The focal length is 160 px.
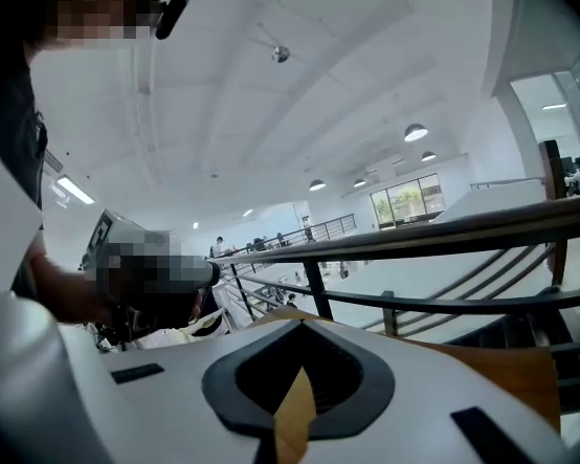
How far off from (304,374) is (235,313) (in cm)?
203.2

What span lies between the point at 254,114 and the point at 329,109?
1.772 metres

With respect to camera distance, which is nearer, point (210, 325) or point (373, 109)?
point (210, 325)

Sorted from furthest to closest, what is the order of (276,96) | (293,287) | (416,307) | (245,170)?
1. (245,170)
2. (276,96)
3. (293,287)
4. (416,307)

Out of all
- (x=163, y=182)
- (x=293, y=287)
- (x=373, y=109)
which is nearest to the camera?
(x=293, y=287)

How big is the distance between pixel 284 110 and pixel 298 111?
0.369m

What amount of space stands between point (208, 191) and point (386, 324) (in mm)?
5844

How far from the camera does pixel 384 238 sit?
15.53 inches

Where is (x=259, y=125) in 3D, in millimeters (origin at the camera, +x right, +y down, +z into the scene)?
(-761, -2553, 3413)

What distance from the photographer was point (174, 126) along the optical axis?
7.980ft

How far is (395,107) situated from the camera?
121.66 inches

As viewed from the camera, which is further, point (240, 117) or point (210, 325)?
point (240, 117)

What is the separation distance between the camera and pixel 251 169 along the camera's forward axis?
5315 mm

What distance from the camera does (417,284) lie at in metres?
1.570

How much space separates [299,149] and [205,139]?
2.890 m

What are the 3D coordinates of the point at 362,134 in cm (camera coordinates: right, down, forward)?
(228.2, -318.5, 439.3)

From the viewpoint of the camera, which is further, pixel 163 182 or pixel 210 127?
pixel 163 182

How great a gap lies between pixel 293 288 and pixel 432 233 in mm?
745

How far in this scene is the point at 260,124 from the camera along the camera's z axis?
11.125 feet

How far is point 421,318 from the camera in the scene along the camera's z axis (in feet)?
5.286

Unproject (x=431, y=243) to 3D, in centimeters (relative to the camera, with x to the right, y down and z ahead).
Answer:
(33.7, 2.2, 29.4)

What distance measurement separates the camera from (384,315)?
6.163 ft

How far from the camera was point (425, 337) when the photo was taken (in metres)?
1.543
